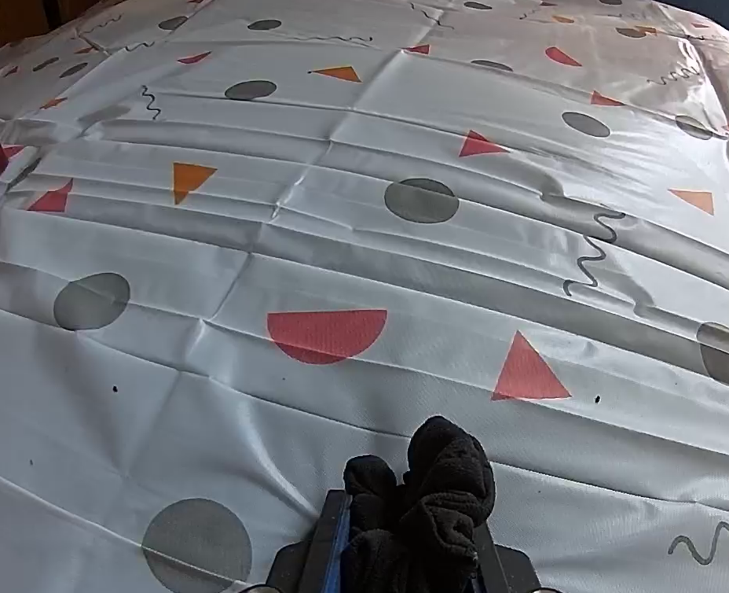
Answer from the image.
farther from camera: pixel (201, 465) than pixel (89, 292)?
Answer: no
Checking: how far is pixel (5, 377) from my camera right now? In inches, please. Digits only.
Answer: 5.4
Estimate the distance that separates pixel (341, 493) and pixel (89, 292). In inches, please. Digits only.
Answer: 4.8
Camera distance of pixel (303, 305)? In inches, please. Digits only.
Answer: 6.3
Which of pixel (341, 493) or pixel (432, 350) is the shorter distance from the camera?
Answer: pixel (341, 493)
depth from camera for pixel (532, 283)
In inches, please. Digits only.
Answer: 6.6
